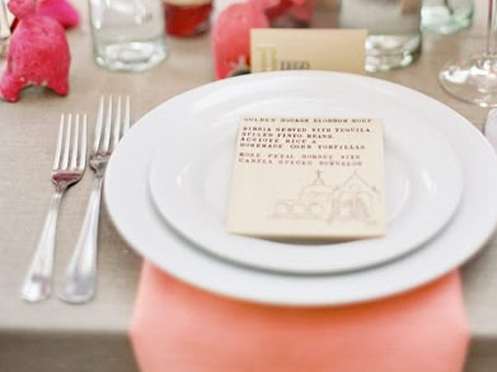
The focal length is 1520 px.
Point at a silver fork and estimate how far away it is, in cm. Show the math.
Position in the image: (88, 232)
Endpoints: (75, 301), (118, 95)
Span in the image = √((118 − 75)² + (301 − 95)²) = 210 px
Physical span ≈ 13.8 cm
Depth = focal length × physical span / span in the image = 1520 × 13.8 / 210 = 99.9 cm
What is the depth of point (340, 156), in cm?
105.4
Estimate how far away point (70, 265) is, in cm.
98.8
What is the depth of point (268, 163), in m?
1.050
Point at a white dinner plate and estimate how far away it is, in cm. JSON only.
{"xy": [287, 285], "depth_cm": 94.0}
